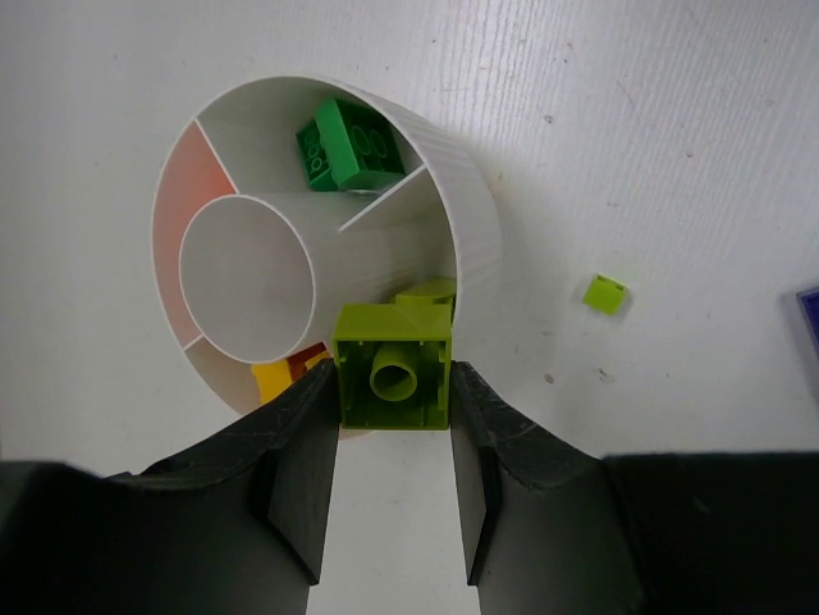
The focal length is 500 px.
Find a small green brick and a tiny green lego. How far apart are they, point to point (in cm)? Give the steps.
Small green brick: pixel (604, 295), depth ≈ 23.1 cm
Tiny green lego: pixel (360, 144), depth ≈ 20.7 cm
Difference across the image ≈ 12.6 cm
Depth difference = 23.1 - 20.7 = 2.4 cm
Distance = √(difference across the image² + depth difference²) = √(12.6² + 2.4²) = 12.8 cm
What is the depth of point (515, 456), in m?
0.076
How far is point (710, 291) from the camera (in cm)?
22.6
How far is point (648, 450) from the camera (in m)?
0.252
